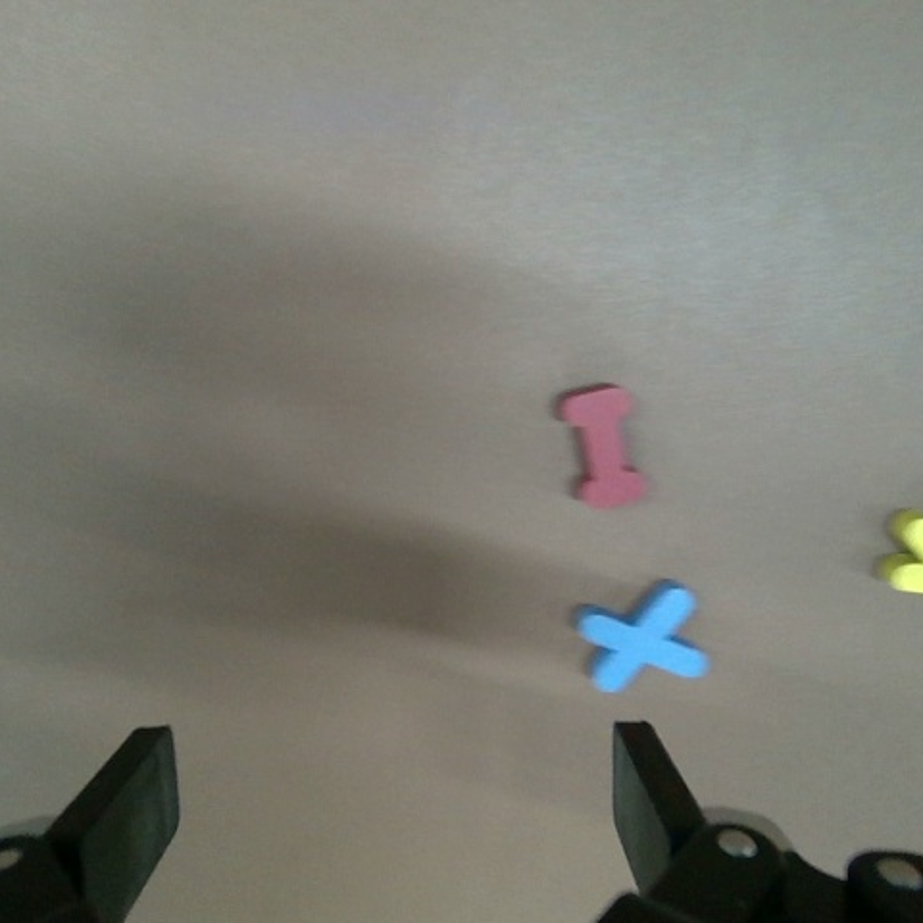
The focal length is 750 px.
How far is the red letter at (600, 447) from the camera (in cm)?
20.0
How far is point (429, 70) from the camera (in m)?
0.177
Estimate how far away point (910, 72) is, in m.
0.173
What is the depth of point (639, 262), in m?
0.187
